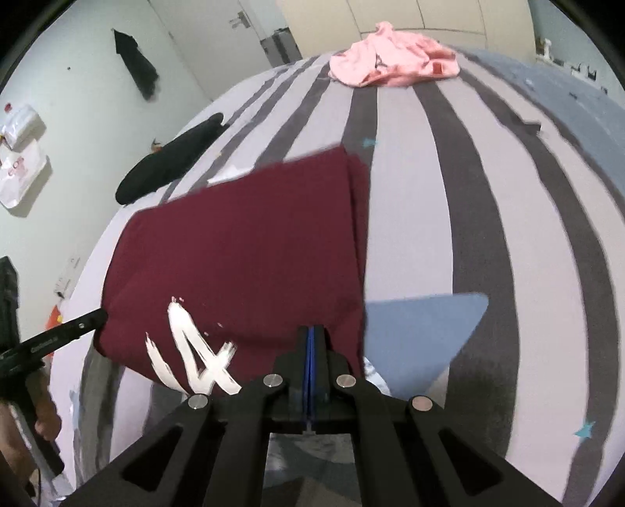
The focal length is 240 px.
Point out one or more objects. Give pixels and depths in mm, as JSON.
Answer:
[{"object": "maroon garment", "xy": [242, 242], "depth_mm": 158}]

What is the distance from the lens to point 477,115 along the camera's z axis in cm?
18.0

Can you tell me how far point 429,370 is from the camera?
94 millimetres

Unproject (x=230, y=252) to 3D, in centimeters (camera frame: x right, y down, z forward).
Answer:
(-5.5, -1.3, 15.7)

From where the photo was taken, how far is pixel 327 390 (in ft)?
0.247

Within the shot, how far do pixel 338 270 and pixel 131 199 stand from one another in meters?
0.503

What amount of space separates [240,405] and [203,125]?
48.3 centimetres

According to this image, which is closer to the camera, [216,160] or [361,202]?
[361,202]

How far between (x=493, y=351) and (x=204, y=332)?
160 mm

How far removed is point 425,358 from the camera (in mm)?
98

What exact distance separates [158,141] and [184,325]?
6.771 feet

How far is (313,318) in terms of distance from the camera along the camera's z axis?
0.401 feet

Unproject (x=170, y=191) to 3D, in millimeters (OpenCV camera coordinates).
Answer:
(-225, -126, 320)

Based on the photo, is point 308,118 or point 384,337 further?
point 308,118

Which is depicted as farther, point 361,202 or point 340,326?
point 361,202

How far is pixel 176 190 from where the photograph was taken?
0.306 meters

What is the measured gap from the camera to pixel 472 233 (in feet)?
0.396

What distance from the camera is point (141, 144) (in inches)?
52.01
